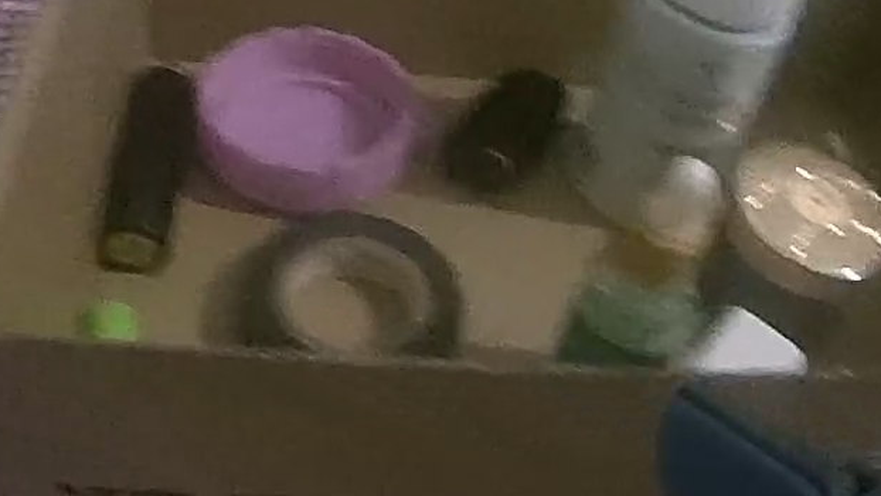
left or right: which way must the black tube shift to be centred horizontally in the frame?
[A] left [B] right
B
To put the gold lid jar at (810, 207) at the purple bowl at (309, 115), which way in the frame must it move? Pick up or down.
[A] down [B] up
B
In the picture, is the dropper bottle at (649, 272) further left or further right than the gold lid jar at (810, 207)?
[A] left [B] right
A
To end up at the small dark bottle at (500, 122), should the gold lid jar at (810, 207) be nudged left or right?
[A] right [B] left
B
If someone dragged the purple bowl at (309, 115) to the dropper bottle at (649, 272), would that drag bring the object closer to the camera or farther from it?
[A] closer [B] farther
A
Looking at the picture, would you say the purple bowl at (309, 115) is left or right of the black tube?
[A] left [B] right
B
Is the purple bowl at (309, 115) on the right-hand or left-hand side of the white jar at (711, 46) in this picture?
[A] left [B] right
A
